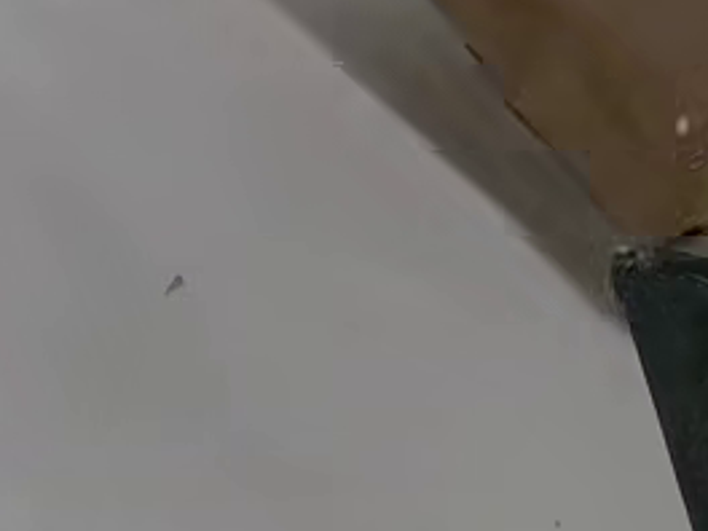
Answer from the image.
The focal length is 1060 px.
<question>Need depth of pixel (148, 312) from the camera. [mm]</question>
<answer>235 mm.</answer>
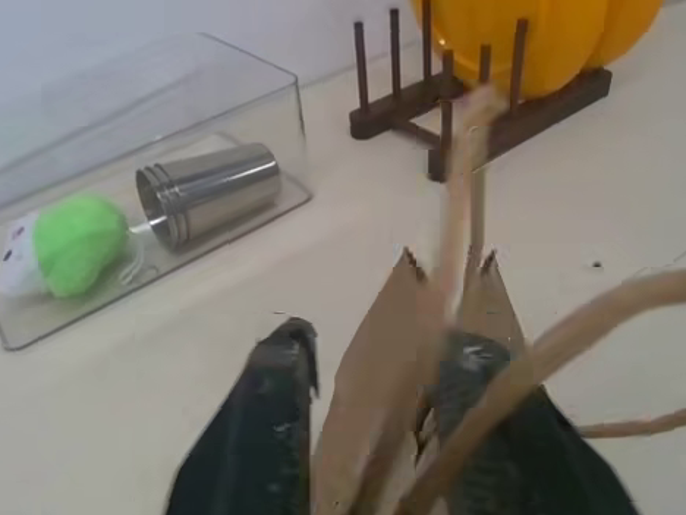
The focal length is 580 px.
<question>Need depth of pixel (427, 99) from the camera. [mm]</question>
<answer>509 mm.</answer>
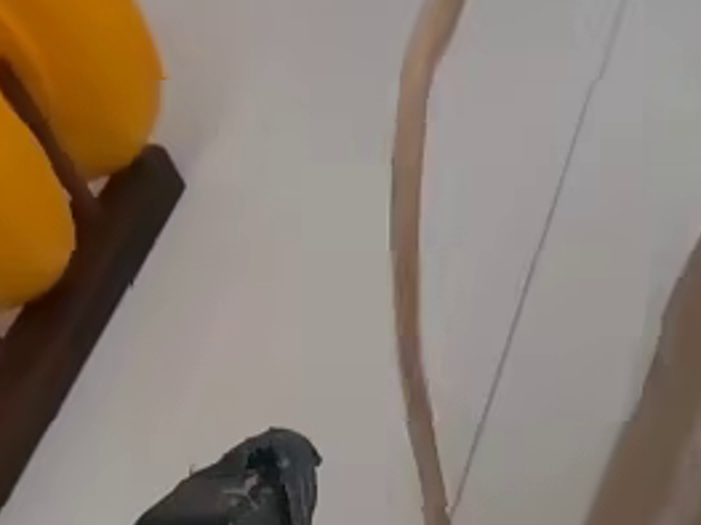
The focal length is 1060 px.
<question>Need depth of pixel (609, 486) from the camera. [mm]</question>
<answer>287 mm.</answer>
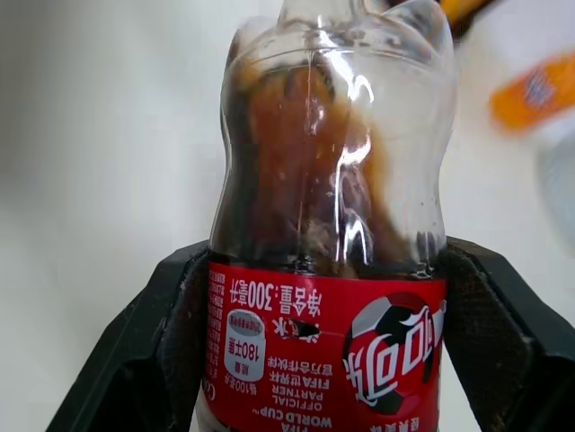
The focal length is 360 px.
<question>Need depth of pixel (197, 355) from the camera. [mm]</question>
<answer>76 mm.</answer>
